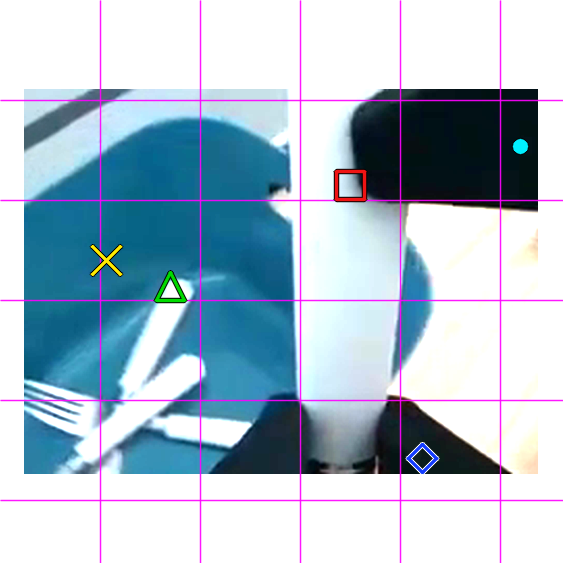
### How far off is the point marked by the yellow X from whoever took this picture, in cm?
38.8cm

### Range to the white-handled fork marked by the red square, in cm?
9.1cm

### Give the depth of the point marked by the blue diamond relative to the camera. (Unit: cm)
8.0cm

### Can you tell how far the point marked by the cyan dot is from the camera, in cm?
7.8cm

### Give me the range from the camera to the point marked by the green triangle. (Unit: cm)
43.3cm

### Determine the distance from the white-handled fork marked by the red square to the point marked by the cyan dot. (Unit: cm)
2.3cm

